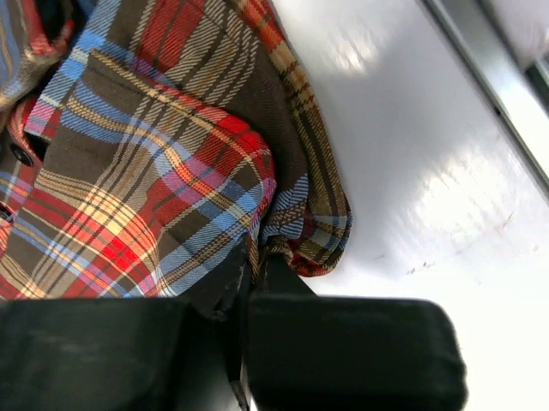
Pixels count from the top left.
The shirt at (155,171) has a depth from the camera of 13.9 centimeters.
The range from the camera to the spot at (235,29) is 11.0 centimeters.
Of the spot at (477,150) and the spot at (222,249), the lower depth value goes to the spot at (477,150).
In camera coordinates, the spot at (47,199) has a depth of 17.6 centimeters.
